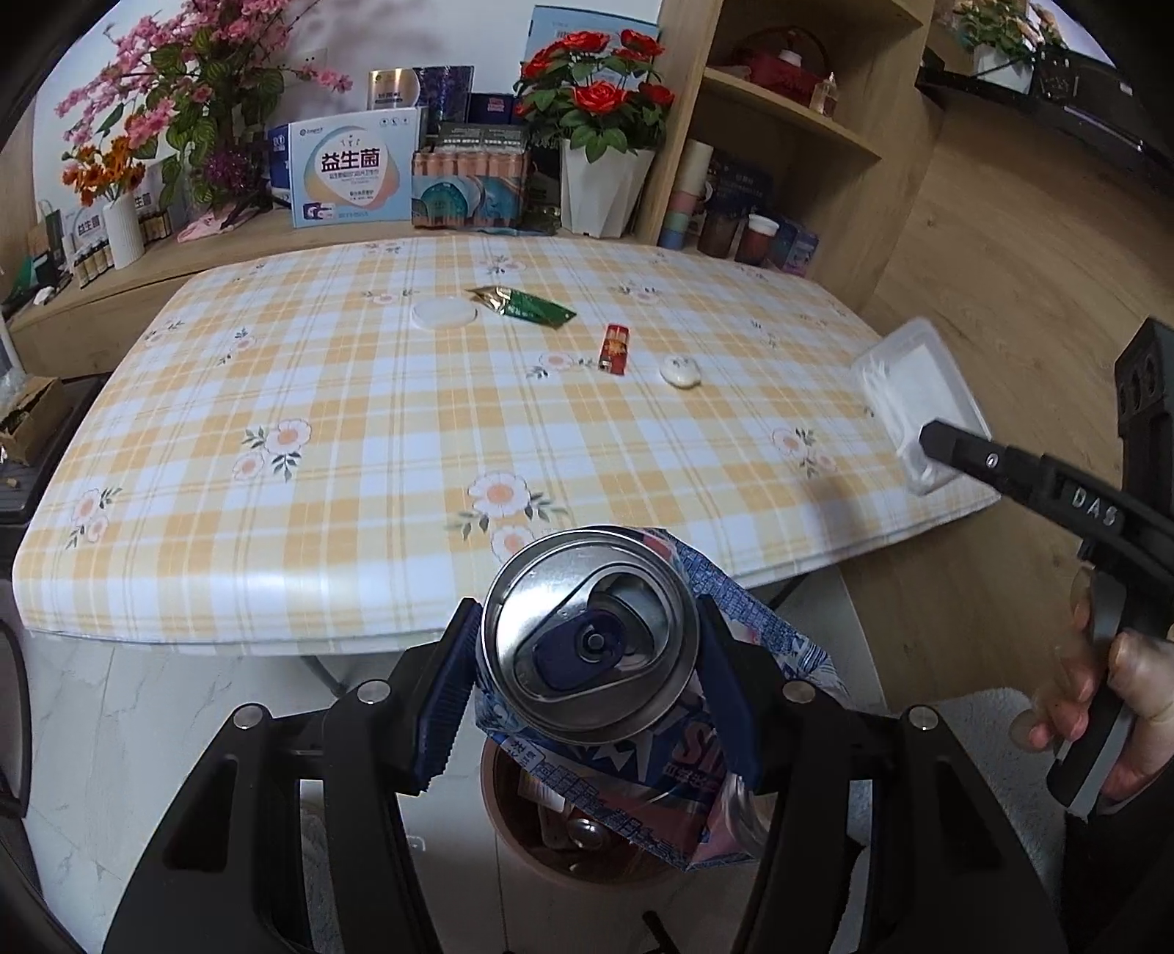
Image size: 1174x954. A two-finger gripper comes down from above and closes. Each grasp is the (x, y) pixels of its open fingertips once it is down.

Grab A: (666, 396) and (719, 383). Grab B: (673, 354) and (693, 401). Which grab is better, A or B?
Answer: B

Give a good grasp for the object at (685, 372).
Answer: [[650, 365], [707, 387]]

